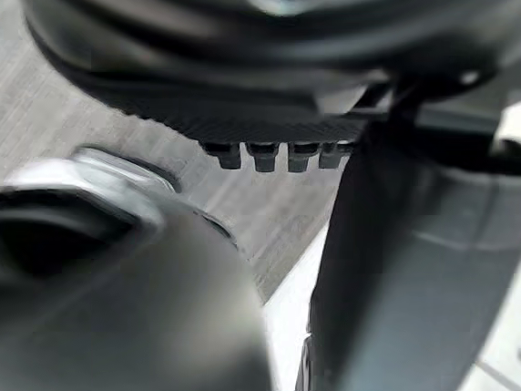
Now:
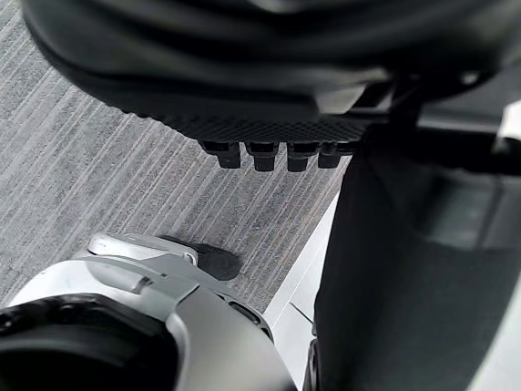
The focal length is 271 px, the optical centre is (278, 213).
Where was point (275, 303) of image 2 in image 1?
[311, 250]
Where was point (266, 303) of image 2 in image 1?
[302, 250]
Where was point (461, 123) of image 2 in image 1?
moved
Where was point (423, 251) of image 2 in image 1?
on the gripper
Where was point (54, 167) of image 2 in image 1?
hidden
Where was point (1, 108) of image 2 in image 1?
hidden
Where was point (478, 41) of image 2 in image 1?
on the gripper
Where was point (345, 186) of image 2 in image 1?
on the gripper
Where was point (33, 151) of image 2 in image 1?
hidden
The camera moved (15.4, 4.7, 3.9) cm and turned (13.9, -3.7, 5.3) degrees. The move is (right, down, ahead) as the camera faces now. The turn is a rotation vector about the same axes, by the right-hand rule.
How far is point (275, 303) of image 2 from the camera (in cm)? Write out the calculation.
Same point in image 1: (311, 250)
Lens distortion: small
With the camera's turn undone = (311, 250) rotated by (-13.9, 3.7, -5.3) degrees = (338, 317)
Shift in x = 338 - 275 = 63 px
Pixels from centre = 338 - 278 = 60 px
Depth = (focal length * move right - pixels from centre * move ahead) / shift = (271 * 15.4 - 60 * 3.9) / 63 = (4173.4 - 234) / 63 = 3939.4 / 63 = 62.5 cm
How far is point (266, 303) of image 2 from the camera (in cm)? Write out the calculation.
Same point in image 1: (302, 250)
Lens distortion: small
With the camera's turn undone = (302, 250) rotated by (-13.9, 3.7, -5.3) degrees = (329, 318)
Shift in x = 329 - 266 = 63 px
Pixels from centre = 329 - 278 = 51 px
Depth = (focal length * move right - pixels from centre * move ahead) / shift = (271 * 15.4 - 51 * 3.9) / 63 = (4173.4 - 198.9) / 63 = 3974.5 / 63 = 63.1 cm
